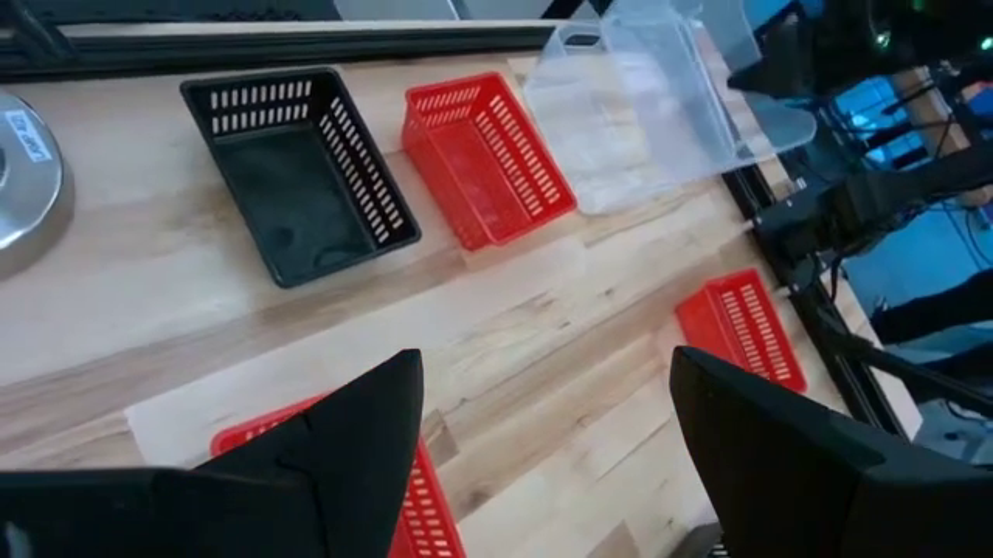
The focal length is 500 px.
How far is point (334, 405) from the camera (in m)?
0.08
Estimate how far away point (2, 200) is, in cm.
28.2
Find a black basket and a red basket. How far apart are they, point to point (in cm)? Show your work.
Black basket: at (315, 192), depth ≈ 40.8 cm
Red basket: at (474, 146), depth ≈ 51.0 cm
Offset in the image plane ≈ 14.0 cm
Depth offset = 51.0 − 40.8 = 10.2 cm
Distance = √(offset in the image plane² + depth offset²) = √(14.0² + 10.2²) = 17.3 cm
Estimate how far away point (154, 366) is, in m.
0.32
